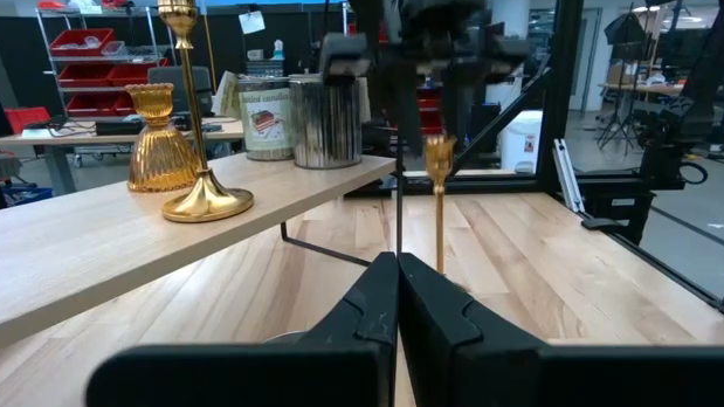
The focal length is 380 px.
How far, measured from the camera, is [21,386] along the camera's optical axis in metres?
0.318

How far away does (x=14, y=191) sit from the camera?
9.622ft

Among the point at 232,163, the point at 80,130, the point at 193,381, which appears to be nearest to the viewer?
the point at 193,381

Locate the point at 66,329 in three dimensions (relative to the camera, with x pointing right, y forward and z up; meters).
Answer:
(-0.307, 0.389, -0.131)

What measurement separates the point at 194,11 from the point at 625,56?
5.053 m

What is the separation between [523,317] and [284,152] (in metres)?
0.315

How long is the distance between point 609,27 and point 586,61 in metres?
0.382

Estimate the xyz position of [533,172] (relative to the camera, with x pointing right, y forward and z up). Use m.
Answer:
(0.364, 0.799, 0.066)

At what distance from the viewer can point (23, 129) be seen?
6.992 feet

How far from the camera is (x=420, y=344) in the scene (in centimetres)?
7.8

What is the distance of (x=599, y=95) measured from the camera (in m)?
4.233

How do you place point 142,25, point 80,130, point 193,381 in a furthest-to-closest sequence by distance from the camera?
1. point 142,25
2. point 80,130
3. point 193,381

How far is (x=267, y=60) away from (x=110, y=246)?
4.582 meters

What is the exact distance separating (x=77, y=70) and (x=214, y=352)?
5214 mm

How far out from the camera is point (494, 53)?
32.6cm

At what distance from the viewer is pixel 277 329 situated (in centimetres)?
38.0

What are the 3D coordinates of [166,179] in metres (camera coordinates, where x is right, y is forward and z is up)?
(-0.177, 0.342, 0.022)

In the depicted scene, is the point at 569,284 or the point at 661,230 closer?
the point at 569,284

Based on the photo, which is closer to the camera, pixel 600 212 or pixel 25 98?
pixel 600 212

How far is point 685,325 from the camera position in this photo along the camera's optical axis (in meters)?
0.369

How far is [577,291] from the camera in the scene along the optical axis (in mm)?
430

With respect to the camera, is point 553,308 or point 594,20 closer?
point 553,308

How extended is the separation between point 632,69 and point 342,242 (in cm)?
465.9
